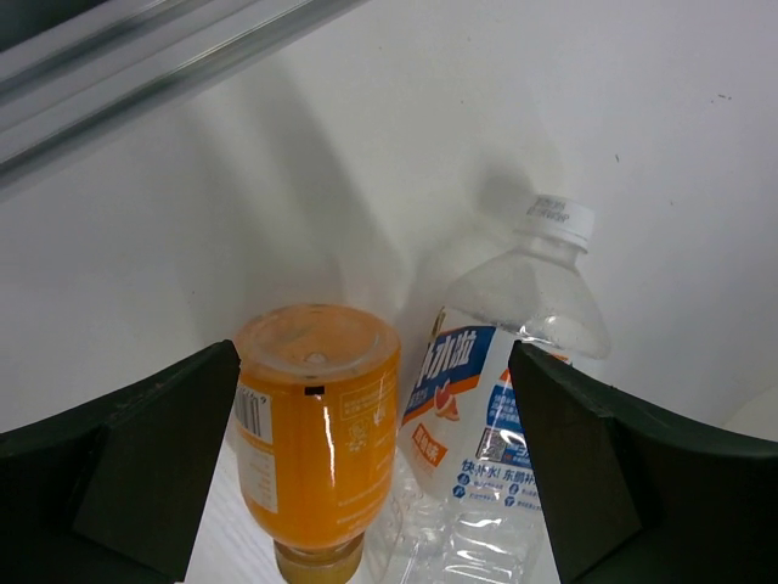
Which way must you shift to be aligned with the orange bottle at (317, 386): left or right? left
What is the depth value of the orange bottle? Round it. 15 cm
